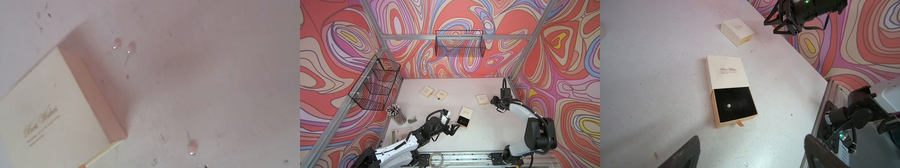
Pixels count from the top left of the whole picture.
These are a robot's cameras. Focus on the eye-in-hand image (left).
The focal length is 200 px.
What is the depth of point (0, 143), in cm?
23.2
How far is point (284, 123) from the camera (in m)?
0.15
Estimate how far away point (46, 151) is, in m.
0.17
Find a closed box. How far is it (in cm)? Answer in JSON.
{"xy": [55, 121], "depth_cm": 16.9}
